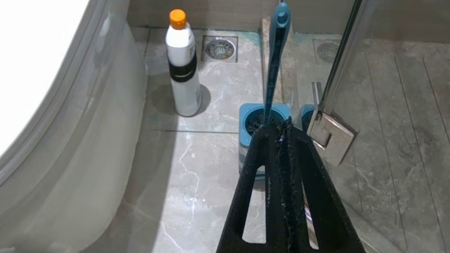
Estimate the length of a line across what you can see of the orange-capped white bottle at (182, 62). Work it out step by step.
Actual size ≈ 5.8 cm
Opposite edges: (168, 64), (197, 61)
Apparent size = √((197 − 168)² + (64 − 61)²) = 29 px
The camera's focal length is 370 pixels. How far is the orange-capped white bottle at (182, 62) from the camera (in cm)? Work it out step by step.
Distance = focal length × actual size ÷ apparent size = 370 × 5.8 ÷ 29 = 74.0 cm
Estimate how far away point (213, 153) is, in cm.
80.9
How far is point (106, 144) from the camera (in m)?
0.65
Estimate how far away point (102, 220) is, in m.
0.69
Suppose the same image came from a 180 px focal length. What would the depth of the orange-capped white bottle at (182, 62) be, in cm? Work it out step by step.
Distance = focal length × actual size ÷ apparent size = 180 × 5.8 ÷ 29 = 36.0 cm
